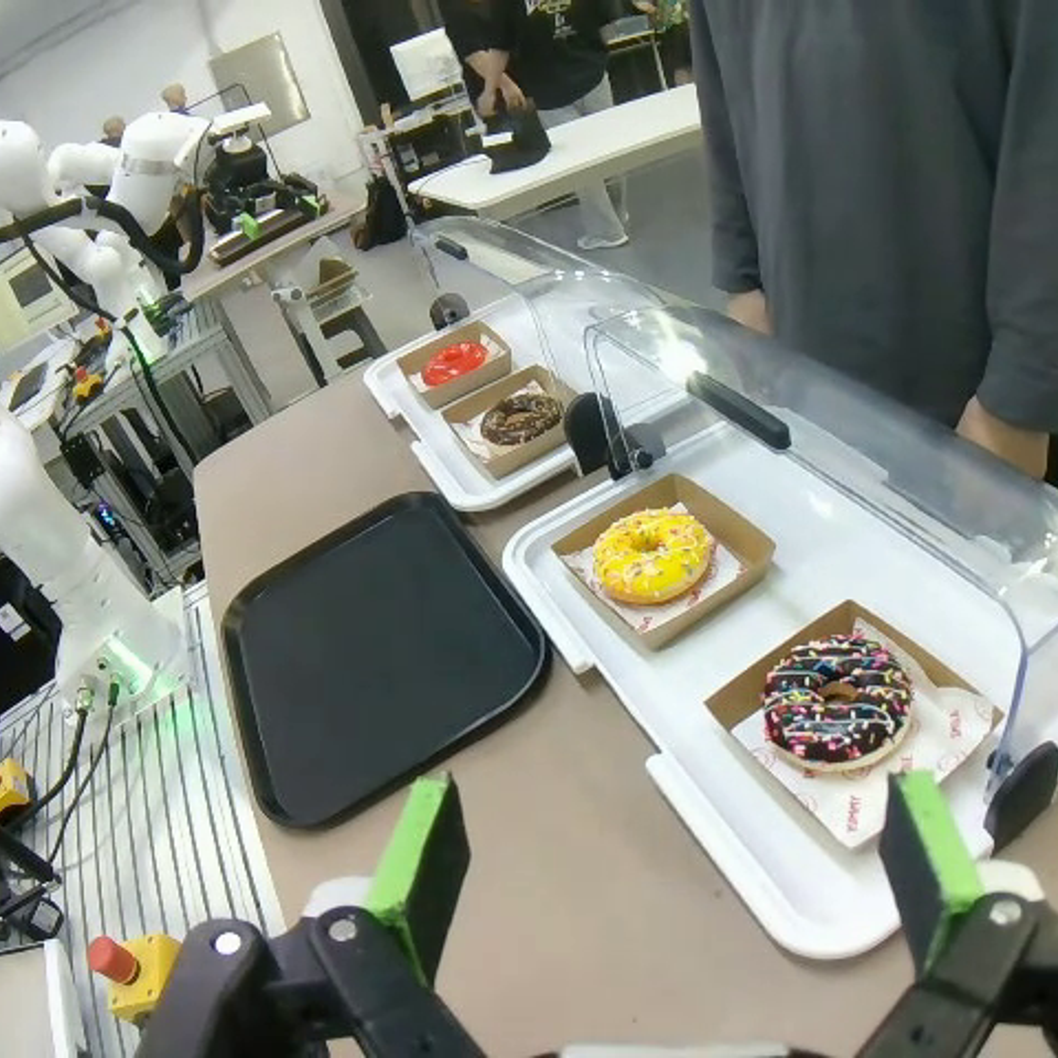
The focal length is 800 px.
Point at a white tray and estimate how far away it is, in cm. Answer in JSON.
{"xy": [821, 898], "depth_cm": 40.0}
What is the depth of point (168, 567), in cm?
217.3
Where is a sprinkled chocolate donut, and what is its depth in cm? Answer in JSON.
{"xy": [840, 693], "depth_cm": 45.9}
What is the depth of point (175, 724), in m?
0.844
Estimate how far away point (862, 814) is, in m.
0.414
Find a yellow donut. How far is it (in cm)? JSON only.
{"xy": [653, 552], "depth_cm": 60.5}
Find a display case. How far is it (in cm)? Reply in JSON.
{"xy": [840, 457], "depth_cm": 38.9}
